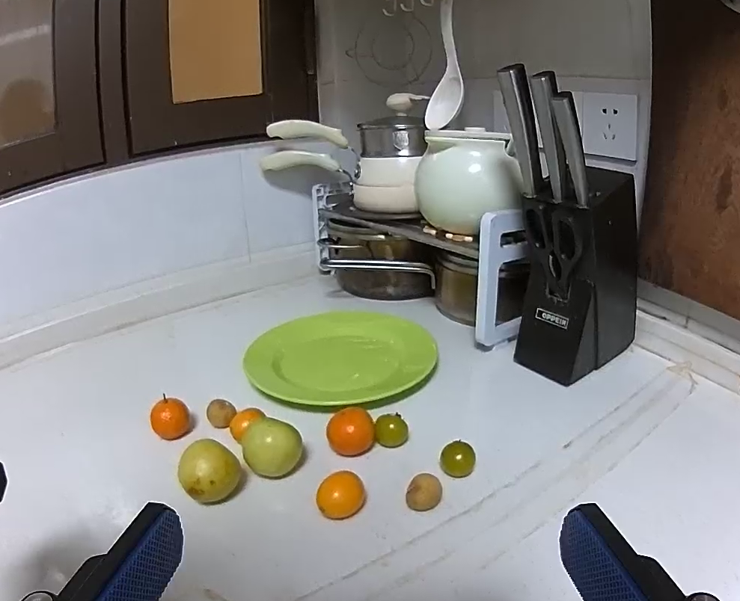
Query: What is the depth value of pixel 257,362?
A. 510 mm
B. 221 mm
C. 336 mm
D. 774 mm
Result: A
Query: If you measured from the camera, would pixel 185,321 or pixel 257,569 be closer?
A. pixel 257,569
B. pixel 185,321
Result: A
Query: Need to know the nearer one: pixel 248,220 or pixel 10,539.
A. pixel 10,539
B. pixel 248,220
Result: A
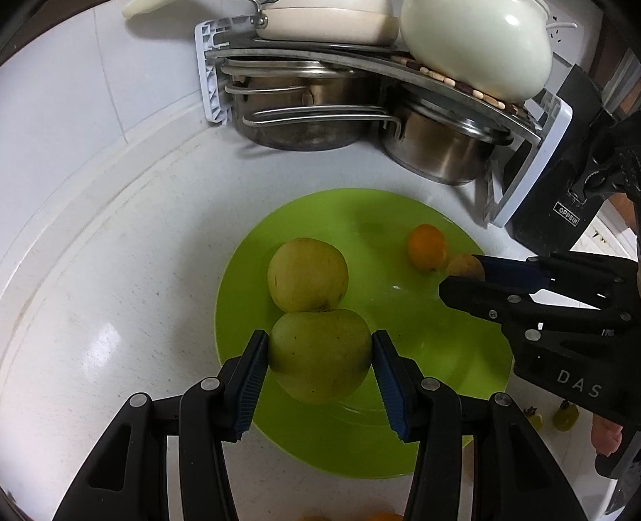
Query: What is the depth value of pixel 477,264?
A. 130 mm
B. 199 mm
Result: A
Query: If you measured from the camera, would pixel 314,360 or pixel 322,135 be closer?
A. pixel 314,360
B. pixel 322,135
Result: A
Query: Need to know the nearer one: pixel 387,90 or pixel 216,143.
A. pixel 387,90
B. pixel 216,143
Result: A
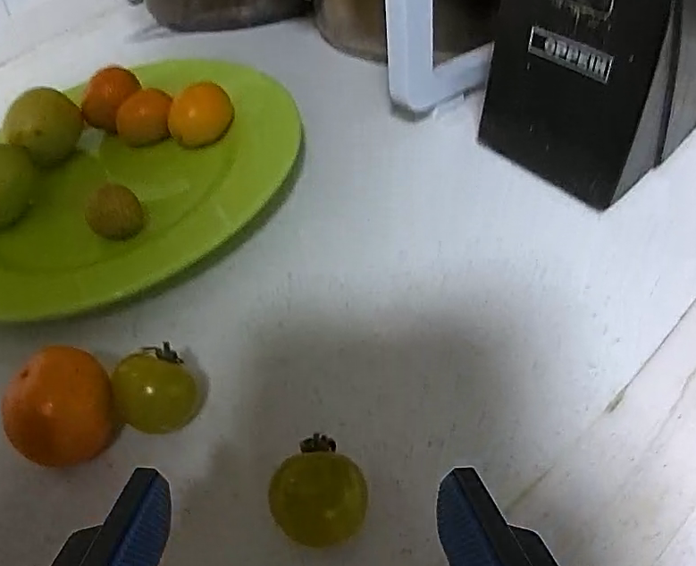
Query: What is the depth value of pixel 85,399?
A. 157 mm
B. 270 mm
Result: A
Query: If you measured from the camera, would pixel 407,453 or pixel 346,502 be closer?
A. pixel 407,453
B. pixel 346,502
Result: B
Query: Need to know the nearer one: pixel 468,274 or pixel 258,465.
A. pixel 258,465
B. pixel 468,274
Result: A
